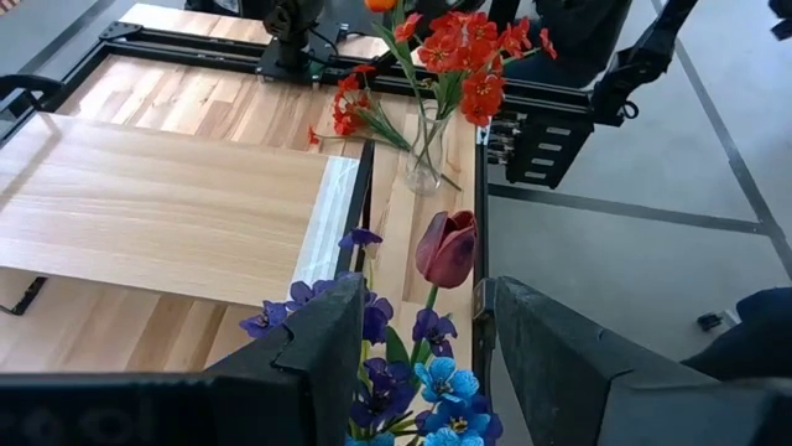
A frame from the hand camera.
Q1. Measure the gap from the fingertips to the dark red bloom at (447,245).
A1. Approximately 0.117 m.

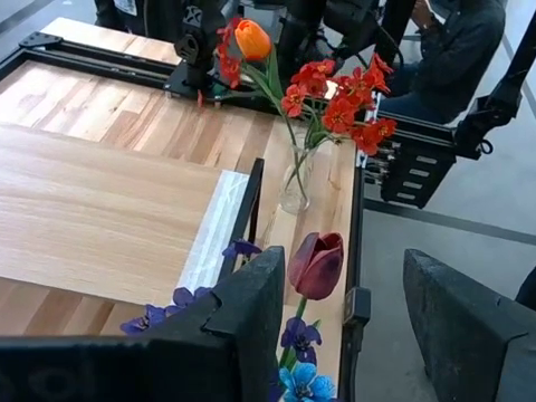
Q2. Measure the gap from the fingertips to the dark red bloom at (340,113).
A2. Approximately 0.322 m.

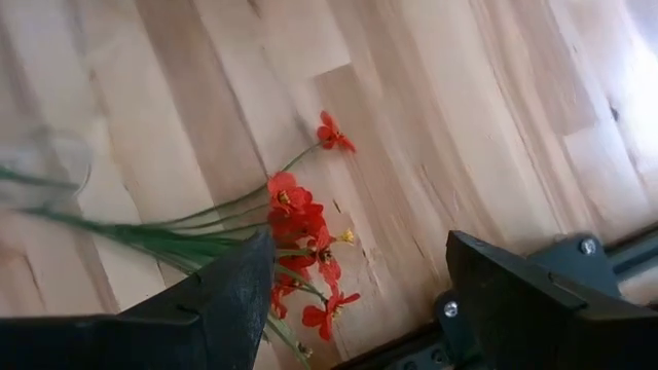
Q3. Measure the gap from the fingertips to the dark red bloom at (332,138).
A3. Approximately 0.148 m.

